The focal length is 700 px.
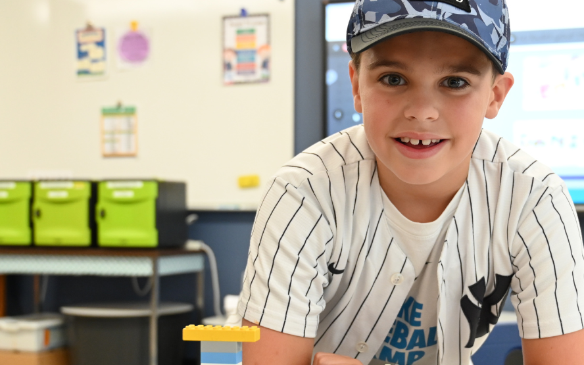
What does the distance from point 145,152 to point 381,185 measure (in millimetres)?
3311

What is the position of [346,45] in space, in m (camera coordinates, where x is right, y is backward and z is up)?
(0.08, -1.01, 0.19)

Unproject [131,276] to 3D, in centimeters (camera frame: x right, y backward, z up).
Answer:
(-93, -421, -55)

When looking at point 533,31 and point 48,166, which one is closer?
point 533,31

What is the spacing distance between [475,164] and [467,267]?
0.55ft

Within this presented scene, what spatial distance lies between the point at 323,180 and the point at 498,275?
32cm

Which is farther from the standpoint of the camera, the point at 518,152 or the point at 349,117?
the point at 349,117

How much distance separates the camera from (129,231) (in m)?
3.72

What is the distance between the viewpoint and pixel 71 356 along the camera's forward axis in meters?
3.98

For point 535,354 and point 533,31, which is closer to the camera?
point 535,354

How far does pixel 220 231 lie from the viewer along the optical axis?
4.10 m

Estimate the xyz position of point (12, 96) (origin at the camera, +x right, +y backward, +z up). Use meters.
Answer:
(-1.70, -4.59, 0.52)

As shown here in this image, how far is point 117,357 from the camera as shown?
3.63m

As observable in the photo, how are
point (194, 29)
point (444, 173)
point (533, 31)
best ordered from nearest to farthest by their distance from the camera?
point (444, 173), point (533, 31), point (194, 29)

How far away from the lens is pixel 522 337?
3.29 ft

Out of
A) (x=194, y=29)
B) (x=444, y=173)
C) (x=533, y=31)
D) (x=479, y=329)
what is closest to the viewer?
(x=444, y=173)

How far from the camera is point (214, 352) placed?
732 mm

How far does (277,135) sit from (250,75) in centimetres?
38

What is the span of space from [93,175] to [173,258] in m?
0.91

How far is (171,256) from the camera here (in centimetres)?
375

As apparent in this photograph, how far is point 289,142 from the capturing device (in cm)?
395

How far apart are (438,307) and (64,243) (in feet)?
10.2

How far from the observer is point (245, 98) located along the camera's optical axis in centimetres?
404
